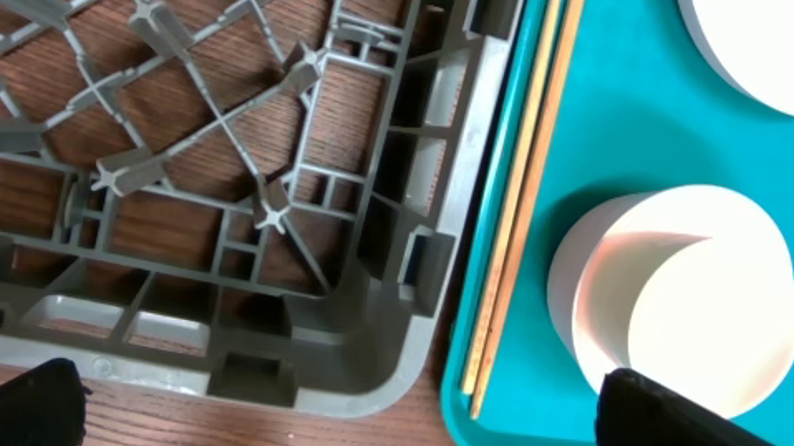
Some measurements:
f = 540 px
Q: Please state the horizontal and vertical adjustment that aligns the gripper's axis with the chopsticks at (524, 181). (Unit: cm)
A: Right 9.5 centimeters, down 4.3 centimeters.
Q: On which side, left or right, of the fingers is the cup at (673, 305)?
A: Right.
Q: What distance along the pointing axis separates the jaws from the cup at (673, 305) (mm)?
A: 100 millimeters.
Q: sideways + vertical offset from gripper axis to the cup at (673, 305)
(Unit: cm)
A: Right 13.0 centimeters, down 5.8 centimeters.
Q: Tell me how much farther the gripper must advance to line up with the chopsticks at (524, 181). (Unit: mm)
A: 186 millimeters.
